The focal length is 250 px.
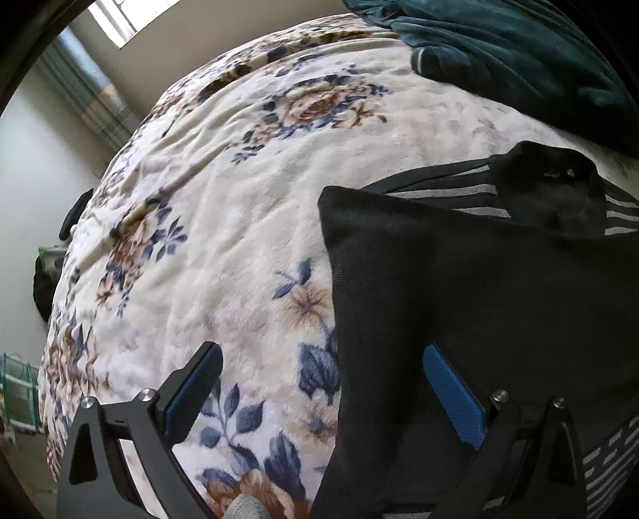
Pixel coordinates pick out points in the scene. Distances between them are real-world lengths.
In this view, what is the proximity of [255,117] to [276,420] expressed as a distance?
374 millimetres

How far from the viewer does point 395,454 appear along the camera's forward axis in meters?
0.110

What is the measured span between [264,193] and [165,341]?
0.560 ft

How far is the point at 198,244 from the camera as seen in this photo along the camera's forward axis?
0.224 m

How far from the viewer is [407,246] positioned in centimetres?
15.3

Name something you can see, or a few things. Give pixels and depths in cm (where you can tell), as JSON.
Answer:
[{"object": "room floor", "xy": [30, 459]}, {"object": "small black garment", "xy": [479, 304], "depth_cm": 13.2}, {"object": "dark teal plush blanket", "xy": [519, 52]}, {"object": "floral blanket", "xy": [240, 192], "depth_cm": 24.1}]

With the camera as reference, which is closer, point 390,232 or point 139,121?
point 390,232

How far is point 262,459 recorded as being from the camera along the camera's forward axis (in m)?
0.130

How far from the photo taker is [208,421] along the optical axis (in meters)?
0.149

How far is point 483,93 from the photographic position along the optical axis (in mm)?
216

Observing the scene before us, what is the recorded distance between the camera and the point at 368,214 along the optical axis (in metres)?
0.166

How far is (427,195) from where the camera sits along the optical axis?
17.4cm

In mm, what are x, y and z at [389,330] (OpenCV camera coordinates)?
(40, 36, 139)

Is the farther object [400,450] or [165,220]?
[165,220]

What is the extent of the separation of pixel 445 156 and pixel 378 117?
94 millimetres

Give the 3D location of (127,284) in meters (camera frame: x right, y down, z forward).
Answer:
(-0.236, 0.017, 0.231)

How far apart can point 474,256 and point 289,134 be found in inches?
9.63

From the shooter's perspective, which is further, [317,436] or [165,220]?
[165,220]
